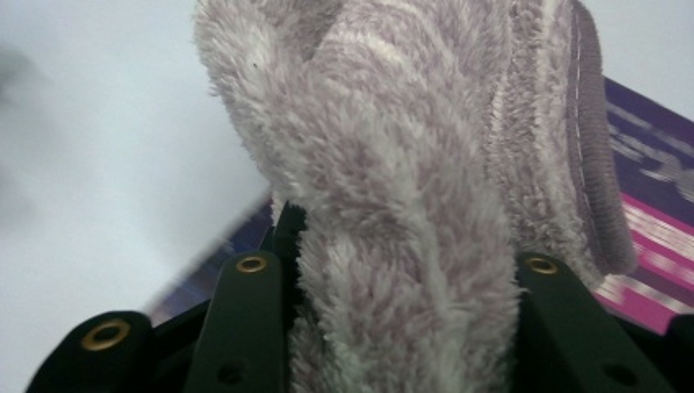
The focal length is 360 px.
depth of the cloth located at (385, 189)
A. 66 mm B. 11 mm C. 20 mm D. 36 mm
A

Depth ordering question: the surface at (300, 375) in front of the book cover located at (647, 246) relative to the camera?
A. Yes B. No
A

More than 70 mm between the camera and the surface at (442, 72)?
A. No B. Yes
B

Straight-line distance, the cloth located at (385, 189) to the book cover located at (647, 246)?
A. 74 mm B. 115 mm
B

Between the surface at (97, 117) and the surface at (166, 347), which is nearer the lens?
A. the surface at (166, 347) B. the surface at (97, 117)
A

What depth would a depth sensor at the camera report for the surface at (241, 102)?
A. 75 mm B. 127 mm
A

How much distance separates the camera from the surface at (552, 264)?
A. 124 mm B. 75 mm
B

